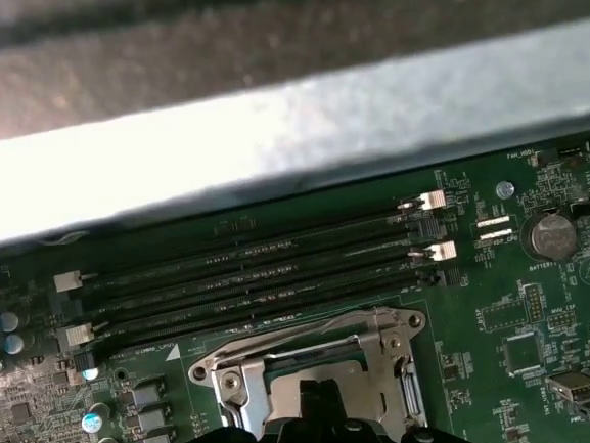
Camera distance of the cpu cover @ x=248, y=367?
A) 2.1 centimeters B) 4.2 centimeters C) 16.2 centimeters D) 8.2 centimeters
C

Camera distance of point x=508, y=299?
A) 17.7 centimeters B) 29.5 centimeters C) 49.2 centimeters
A

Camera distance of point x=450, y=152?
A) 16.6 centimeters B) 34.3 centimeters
A

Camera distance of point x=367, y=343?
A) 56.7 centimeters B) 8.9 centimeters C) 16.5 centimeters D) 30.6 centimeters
C

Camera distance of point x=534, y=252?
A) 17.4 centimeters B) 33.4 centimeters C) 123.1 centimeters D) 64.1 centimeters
A

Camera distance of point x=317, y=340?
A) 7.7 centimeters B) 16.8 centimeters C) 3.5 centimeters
B

